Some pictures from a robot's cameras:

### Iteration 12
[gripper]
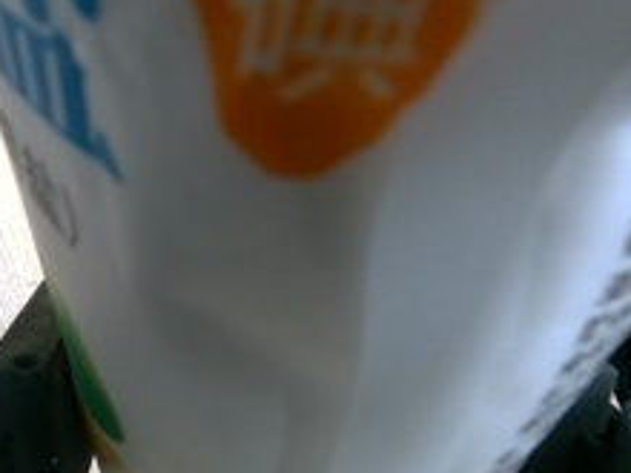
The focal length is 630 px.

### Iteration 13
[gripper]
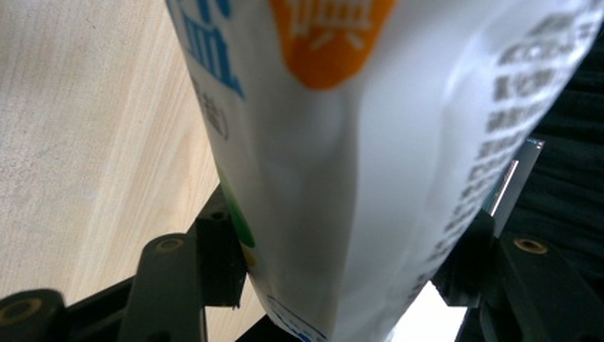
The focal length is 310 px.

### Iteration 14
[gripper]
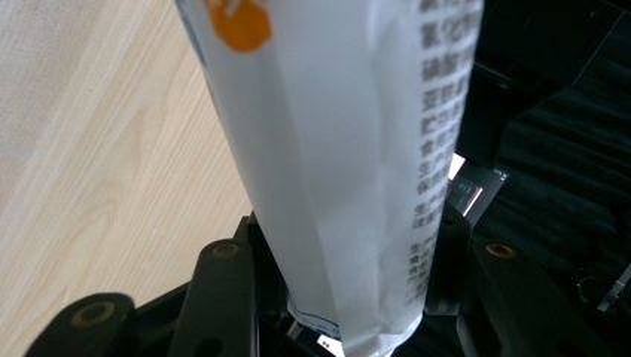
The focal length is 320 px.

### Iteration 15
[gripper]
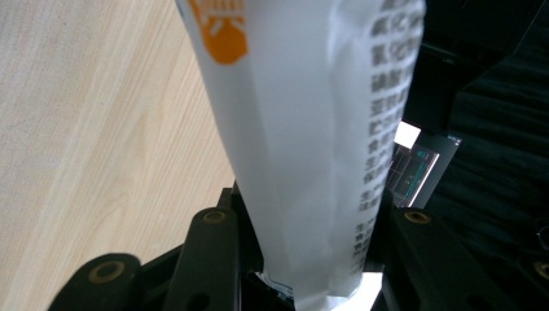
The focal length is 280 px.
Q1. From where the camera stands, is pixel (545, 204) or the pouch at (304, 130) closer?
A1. The pouch at (304, 130), I think.

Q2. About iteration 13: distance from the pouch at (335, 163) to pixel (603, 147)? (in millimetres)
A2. They're about 1991 millimeters apart.

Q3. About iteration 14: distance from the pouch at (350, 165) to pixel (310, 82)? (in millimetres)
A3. Around 16 millimeters.

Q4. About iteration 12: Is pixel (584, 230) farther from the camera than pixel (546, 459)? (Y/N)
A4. N

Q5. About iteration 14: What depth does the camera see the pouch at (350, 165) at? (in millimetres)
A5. About 53 millimeters from the camera.

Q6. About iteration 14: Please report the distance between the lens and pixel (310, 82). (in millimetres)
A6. About 45 millimeters.

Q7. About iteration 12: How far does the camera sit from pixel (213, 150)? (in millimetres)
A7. Maybe 42 millimeters.

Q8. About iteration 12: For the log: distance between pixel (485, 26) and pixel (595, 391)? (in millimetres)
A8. ~54 millimeters

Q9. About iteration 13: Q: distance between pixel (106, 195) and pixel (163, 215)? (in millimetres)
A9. ~53 millimeters

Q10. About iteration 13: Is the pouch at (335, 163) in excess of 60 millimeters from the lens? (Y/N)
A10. N

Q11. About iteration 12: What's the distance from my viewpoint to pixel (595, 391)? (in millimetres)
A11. About 78 millimeters from the camera.

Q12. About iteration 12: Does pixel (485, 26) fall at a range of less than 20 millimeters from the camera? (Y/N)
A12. N

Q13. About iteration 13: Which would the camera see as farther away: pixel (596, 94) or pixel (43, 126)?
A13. Looks like pixel (596, 94).

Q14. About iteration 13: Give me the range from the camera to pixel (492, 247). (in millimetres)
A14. Roughly 73 millimeters from the viewpoint.

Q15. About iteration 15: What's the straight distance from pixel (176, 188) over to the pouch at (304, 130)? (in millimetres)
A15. Best guess: 298 millimeters.

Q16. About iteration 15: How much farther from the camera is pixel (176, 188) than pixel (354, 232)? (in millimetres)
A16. 251 millimeters behind.

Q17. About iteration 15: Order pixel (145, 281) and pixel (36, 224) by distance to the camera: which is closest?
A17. Pixel (145, 281), it seems.

